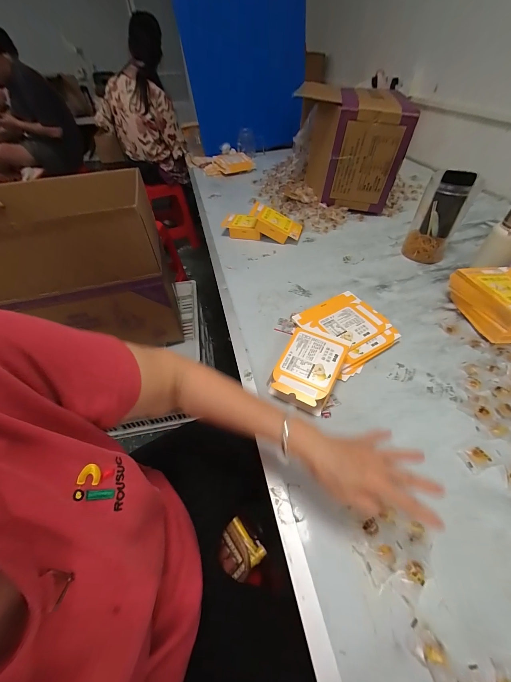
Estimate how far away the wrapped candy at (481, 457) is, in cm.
40.2
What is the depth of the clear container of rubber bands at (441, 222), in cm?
71.9
